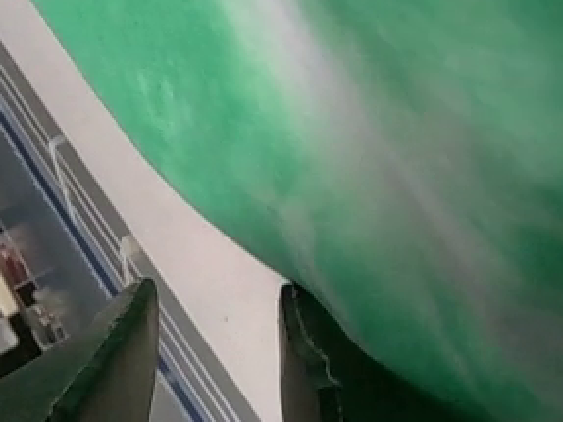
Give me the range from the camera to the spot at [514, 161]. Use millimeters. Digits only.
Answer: 83
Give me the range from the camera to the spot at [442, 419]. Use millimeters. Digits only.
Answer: 86
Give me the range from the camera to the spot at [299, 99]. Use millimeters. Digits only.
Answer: 112
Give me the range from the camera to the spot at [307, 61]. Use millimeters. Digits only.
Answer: 105
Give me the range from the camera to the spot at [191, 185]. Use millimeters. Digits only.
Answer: 151
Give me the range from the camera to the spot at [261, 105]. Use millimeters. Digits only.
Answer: 120
